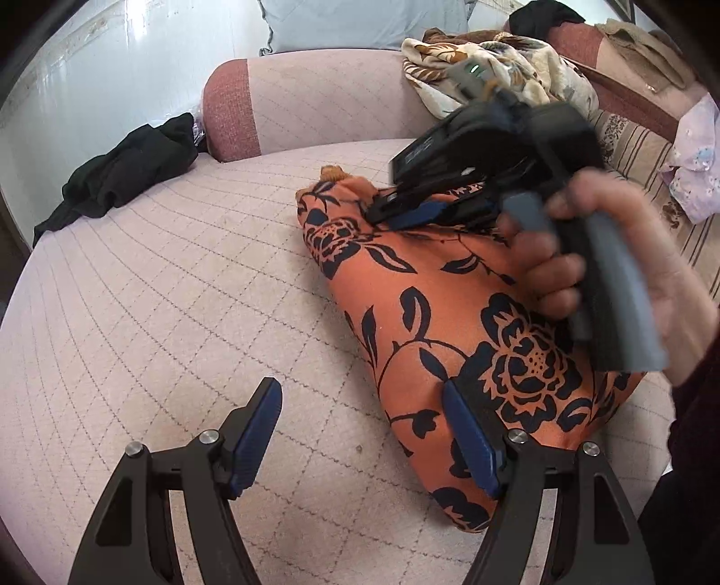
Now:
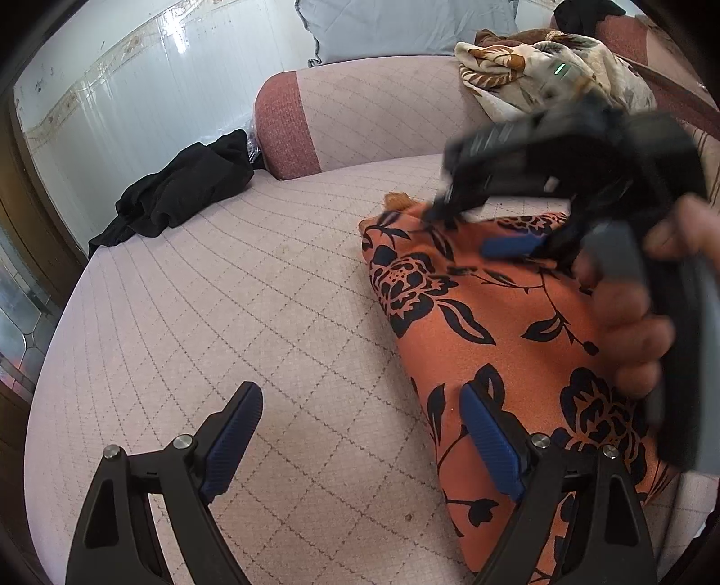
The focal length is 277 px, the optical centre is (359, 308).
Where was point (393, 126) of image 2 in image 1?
[333, 113]
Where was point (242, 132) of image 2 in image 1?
[189, 115]
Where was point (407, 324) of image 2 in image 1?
[337, 264]
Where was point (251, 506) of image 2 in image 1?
hidden
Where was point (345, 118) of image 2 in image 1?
[289, 104]
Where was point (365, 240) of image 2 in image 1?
[300, 205]
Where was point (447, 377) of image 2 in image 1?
[375, 300]
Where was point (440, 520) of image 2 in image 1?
[391, 450]
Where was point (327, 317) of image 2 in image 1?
[266, 274]
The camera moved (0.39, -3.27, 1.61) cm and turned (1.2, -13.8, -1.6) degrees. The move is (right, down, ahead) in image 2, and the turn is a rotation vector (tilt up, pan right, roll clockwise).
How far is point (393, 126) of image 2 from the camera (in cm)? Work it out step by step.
Same point in image 1: (333, 113)
Lens distortion: too large to triangulate
Estimated depth: about 42.6 cm
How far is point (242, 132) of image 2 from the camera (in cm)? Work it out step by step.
Same point in image 1: (189, 115)
Lens distortion: too large to triangulate
Estimated depth: about 41.6 cm
